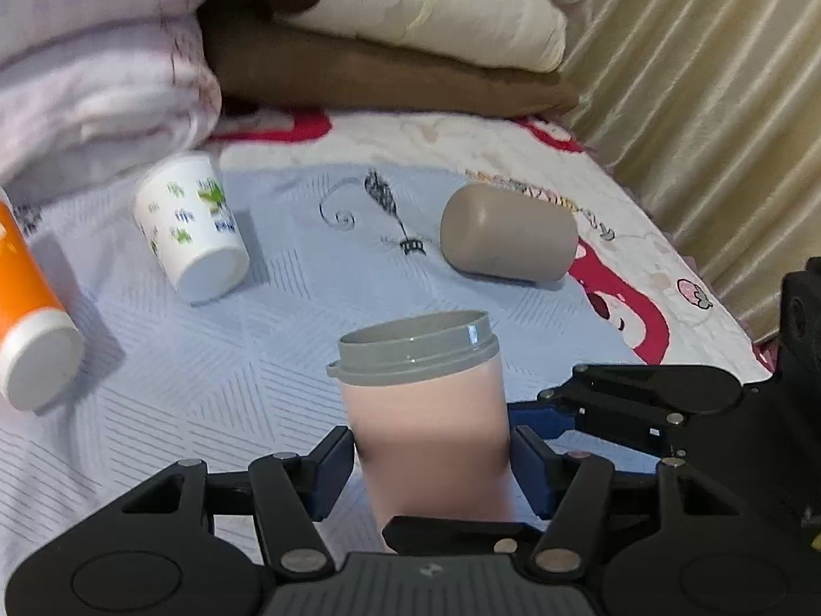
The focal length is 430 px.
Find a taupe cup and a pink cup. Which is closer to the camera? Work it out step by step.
Taupe cup: at (507, 242), depth ~ 33.7 cm
Pink cup: at (426, 423), depth ~ 13.0 cm
Depths: 13.0 < 33.7
Closer: pink cup
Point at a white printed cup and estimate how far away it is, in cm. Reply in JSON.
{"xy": [193, 234], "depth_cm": 22.0}
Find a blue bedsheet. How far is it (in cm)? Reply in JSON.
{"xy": [202, 394], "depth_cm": 22.1}
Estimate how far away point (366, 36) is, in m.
0.44
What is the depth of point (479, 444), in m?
0.14
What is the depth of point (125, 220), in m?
0.26
